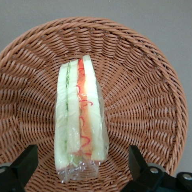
[request] Tell me whether the jaws would still fall short of the basket seen at <147, 91> once pushed 60 mm along their axis.
A) Yes
B) No
[reply] A) Yes
[request] How do I reposition the tool tip sideways and up or down so it's aimed at the basket seen at <147, 91>?
A) 96 mm right / 47 mm down
B) 96 mm right / 47 mm up
C) 96 mm left / 47 mm down
D) 96 mm left / 47 mm up
[reply] B) 96 mm right / 47 mm up
